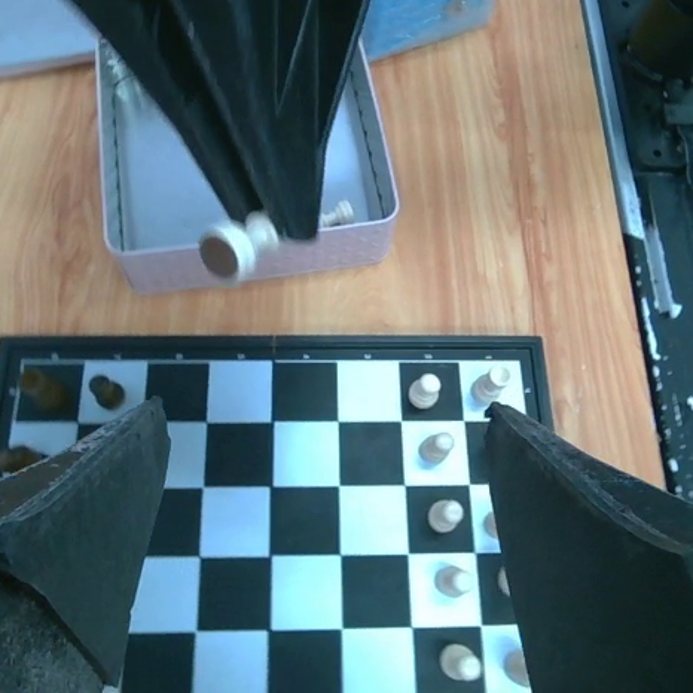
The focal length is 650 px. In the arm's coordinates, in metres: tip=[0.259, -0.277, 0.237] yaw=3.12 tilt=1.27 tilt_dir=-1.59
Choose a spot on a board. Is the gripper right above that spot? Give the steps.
Board: pixel (292, 603)
Going straight down, the gripper lands at: (329, 520)
Offset right in the image ≈ -0.018 m
Offset up in the image ≈ -0.040 m
Image right, in the arm's axes = (cos(yaw), sin(yaw)) = (cos(3.12), sin(3.12)) = (-1.000, 0.022)
Image up, in the arm's axes = (-sin(yaw), cos(yaw)) = (-0.022, -1.000)
Move = offset right · image right + offset up · image up = -0.018 · (-1.000, 0.022) + (-0.040) · (-0.022, -1.000) = (0.019, 0.040) m
Target = tip + move = (0.259, -0.277) + (0.019, 0.040) = (0.278, -0.237) m
Length of the move = √(0.019² + 0.040²) = 0.044 m
Lined up (within 0.02 m)? 0.044 ≥ 0.02, so no
